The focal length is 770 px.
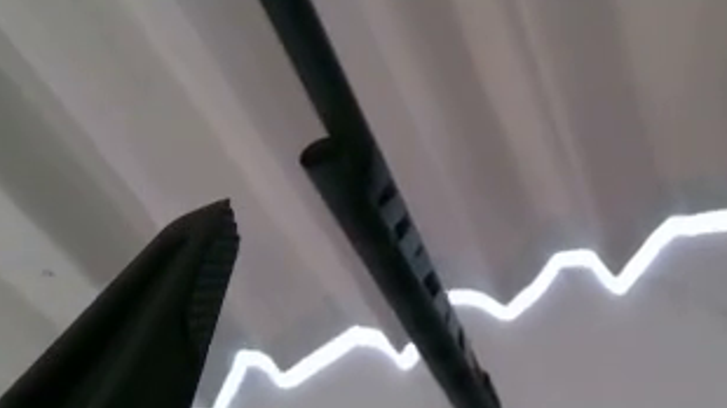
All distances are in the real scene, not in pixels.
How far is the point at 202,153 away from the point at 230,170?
0.042 meters

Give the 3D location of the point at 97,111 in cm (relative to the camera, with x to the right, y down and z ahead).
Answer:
(-32.3, -11.1, 99.6)

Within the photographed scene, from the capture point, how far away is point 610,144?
1.028m

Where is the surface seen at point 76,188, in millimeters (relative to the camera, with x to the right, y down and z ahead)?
(-377, -17, 1075)

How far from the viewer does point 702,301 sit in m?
1.053

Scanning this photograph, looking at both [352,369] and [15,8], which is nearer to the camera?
[15,8]

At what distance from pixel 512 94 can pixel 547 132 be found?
8.1cm

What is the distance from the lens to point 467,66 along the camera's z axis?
0.954 m

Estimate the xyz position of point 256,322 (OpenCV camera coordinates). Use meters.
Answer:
(-0.169, 0.194, 1.257)

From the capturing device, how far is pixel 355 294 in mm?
1206

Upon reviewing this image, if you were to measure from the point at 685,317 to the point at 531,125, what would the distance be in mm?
359

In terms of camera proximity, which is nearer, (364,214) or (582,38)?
(364,214)

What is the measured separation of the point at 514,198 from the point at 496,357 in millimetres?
247

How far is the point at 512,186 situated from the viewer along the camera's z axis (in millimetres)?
1072

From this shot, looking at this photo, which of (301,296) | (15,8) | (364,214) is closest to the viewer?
(364,214)

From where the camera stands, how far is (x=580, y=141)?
1026 millimetres

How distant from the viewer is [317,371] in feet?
4.108

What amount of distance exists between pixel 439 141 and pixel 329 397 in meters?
0.454

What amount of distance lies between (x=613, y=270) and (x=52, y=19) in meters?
0.829

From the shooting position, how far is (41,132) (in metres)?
1.019

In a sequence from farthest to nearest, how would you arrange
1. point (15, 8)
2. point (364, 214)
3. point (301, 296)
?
point (301, 296), point (15, 8), point (364, 214)

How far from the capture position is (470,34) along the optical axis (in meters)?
0.934

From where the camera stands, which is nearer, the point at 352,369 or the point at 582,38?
the point at 582,38
